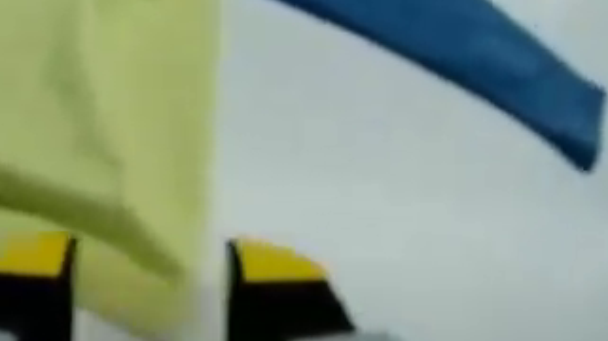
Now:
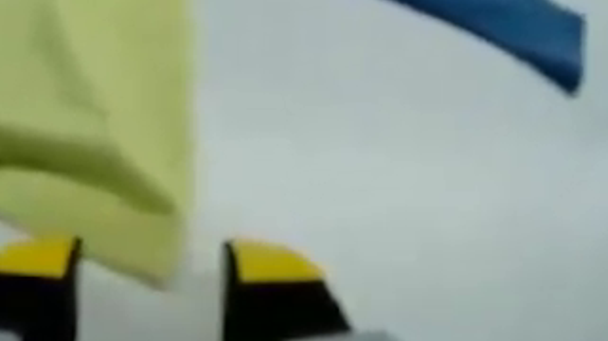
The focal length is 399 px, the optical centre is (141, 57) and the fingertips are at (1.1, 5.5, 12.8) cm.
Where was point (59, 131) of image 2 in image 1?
[69, 180]
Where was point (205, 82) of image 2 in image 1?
[223, 142]
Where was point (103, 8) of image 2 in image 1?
[125, 48]
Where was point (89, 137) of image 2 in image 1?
[100, 189]
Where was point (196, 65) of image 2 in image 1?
[215, 126]
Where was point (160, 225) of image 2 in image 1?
[167, 287]
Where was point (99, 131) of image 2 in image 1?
[111, 184]
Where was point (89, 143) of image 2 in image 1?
[100, 195]
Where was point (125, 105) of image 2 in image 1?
[140, 156]
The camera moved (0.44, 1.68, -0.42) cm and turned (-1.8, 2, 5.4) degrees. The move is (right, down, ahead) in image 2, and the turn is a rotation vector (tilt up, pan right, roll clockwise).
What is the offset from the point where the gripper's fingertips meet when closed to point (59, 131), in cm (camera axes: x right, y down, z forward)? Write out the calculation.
Same point in image 1: (69, 180)
Lens distortion: small
With the camera's turn undone = (69, 180) rotated by (1.8, -2, -5.4) degrees = (67, 174)
Disparity in y = 174 - 131 = 43 px
Pixels from centre = 174 - 57 = 117 px
Depth = (focal length × move down - pixels from centre × move ahead) / disparity = (399 × 1.68 - 117 × (-0.42)) / 43 = (670.32 - (-49.14)) / 43 = 719.46 / 43 = 16.7 cm
Right of the camera = (x - centre x) × depth / focal length = (59 - 141) × 16.7 / 399 = -3.4 cm
Down from the camera = (y - centre y) × depth / focal length = (131 - 57) × 16.7 / 399 = 3.1 cm
From the fingertips = (right, down, depth) - fingertips = (-3.4, 3.1, 16.7) - (1.1, 5.5, 12.8) = (-4.5, -2.4, 3.9) cm
Between the fingers? no
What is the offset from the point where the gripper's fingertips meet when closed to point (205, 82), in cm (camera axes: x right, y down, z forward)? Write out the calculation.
Same point in image 1: (223, 142)
Lens distortion: small
With the camera's turn undone = (223, 142) rotated by (1.8, -2, -5.4) degrees = (215, 121)
Disparity in y = 121 - 82 = 39 px
Pixels from centre = 121 - 57 = 64 px
Depth = (focal length × move down - pixels from centre × move ahead) / disparity = (399 × 1.68 - 64 × (-0.42)) / 39 = (670.32 - (-26.88)) / 39 = 697.2 / 39 = 17.9 cm
Right of the camera = (x - centre x) × depth / focal length = (205 - 141) × 17.9 / 399 = 2.9 cm
Down from the camera = (y - centre y) × depth / focal length = (82 - 57) × 17.9 / 399 = 1.1 cm
From the fingertips = (right, down, depth) - fingertips = (2.9, 1.1, 17.9) - (1.1, 5.5, 12.8) = (1.8, -4.4, 5.1) cm
Between the fingers? no
